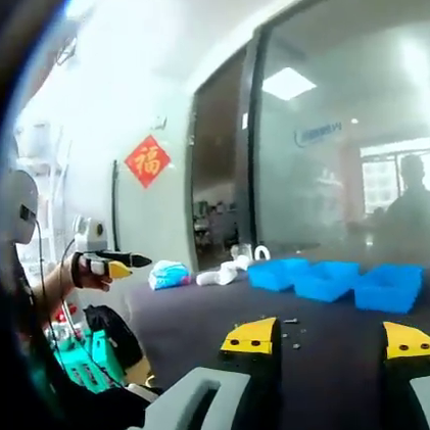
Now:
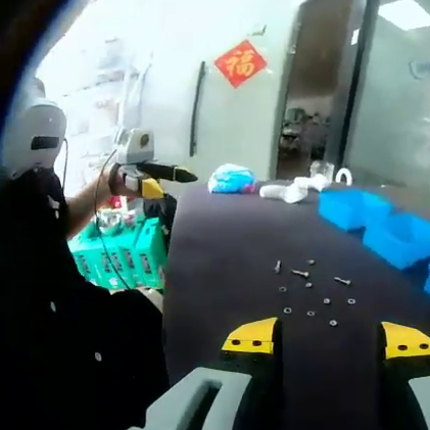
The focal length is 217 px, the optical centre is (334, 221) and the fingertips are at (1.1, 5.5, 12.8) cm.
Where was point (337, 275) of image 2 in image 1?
[285, 319]
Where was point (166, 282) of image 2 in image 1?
[148, 361]
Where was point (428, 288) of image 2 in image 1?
[358, 304]
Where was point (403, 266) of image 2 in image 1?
[333, 298]
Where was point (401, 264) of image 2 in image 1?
[331, 297]
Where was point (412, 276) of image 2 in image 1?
[342, 302]
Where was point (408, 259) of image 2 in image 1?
[335, 293]
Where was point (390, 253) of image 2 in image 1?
[320, 294]
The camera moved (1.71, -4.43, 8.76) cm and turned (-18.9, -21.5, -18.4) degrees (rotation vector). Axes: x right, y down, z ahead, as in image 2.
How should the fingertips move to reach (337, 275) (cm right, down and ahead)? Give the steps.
Match in image 1: (285, 319)
Lens distortion: too large to triangulate
Depth by eye: about 32.9 cm
Right of the camera: about 0.3 cm
Down from the camera: about 8.5 cm
From the fingertips = (right, down, depth) - fingertips = (0.3, 8.5, 32.9) - (1.1, 5.5, 12.8) = (-0.8, 3.0, 20.1) cm
Would closing now pinch that exact spot? no
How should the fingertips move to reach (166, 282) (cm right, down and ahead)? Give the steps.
Match in image 1: (148, 361)
Lens distortion: too large to triangulate
Depth by eye: about 22.7 cm
Right of the camera: about -23.5 cm
Down from the camera: about 8.6 cm
From the fingertips = (right, down, depth) - fingertips = (-23.5, 8.6, 22.7) - (1.1, 5.5, 12.8) = (-24.6, 3.1, 9.9) cm
Would closing now pinch that exact spot? no
